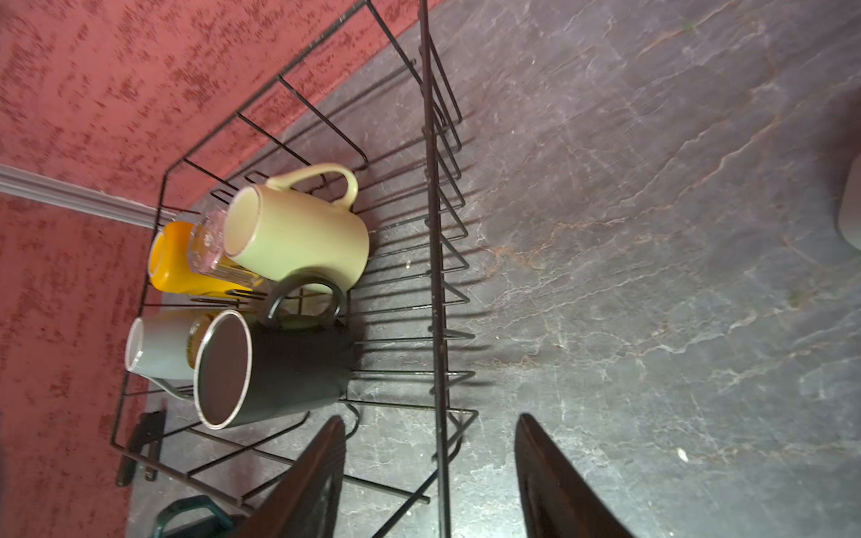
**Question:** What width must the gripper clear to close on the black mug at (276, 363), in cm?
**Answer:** roughly 8.1 cm

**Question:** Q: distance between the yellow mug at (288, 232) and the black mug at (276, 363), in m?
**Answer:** roughly 0.092 m

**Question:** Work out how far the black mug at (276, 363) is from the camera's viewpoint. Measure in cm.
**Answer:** roughly 22.2 cm

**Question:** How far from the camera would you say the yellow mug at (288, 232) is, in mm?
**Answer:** roughly 237 mm

